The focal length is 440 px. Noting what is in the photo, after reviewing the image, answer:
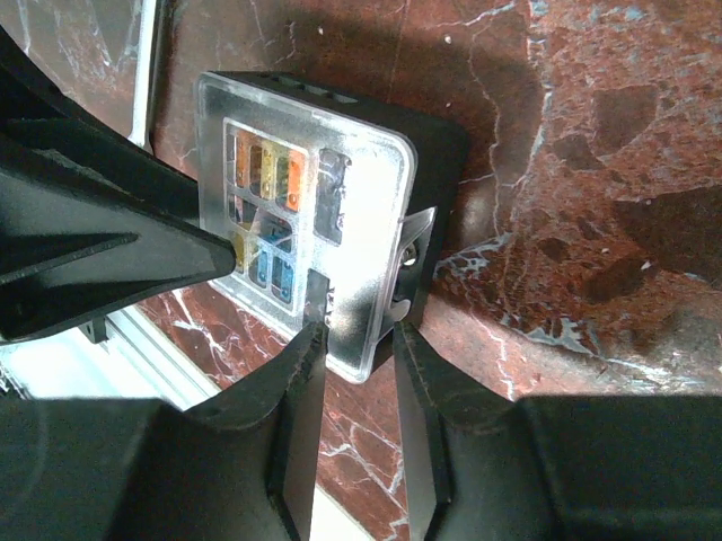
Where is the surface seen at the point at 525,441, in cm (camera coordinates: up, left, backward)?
(-1.4, -1.4, -3.8)

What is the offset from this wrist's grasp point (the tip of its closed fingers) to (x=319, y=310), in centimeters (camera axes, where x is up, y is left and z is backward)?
(0.6, 0.9, 0.0)

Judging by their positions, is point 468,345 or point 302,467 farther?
point 468,345

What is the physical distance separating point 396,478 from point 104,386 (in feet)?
1.199

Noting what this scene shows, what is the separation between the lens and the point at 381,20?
0.449ft

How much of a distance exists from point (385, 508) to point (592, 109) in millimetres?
206

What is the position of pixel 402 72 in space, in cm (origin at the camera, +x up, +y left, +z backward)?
(6.3, -1.2, -13.9)

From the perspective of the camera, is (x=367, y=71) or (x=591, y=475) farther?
(x=367, y=71)

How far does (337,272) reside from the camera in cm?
13.7

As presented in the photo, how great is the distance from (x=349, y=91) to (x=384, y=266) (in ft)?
0.222

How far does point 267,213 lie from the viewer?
0.148 m

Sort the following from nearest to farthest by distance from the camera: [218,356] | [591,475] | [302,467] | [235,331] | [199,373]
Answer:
1. [591,475]
2. [302,467]
3. [235,331]
4. [218,356]
5. [199,373]

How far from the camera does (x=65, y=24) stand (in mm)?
249

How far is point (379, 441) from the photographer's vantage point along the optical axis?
21.1cm

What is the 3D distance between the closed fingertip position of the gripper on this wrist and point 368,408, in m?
0.074

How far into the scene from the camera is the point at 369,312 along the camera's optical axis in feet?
0.443

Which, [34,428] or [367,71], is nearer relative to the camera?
[34,428]

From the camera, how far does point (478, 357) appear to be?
0.523 feet

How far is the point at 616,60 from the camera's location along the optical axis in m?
0.105

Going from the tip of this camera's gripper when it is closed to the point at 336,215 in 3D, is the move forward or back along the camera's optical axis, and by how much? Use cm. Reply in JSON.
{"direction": "back", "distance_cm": 2.1}

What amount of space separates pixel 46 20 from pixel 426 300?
28.2 cm

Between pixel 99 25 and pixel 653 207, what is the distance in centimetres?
26.8

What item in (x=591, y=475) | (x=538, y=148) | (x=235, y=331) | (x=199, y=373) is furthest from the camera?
(x=199, y=373)

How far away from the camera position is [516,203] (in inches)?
5.18

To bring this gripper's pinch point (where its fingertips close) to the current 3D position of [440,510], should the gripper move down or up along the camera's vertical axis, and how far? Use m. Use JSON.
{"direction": "down", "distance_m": 0.018}

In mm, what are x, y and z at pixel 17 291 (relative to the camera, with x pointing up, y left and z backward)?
(-6, 117, -147)

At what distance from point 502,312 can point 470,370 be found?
0.029 m
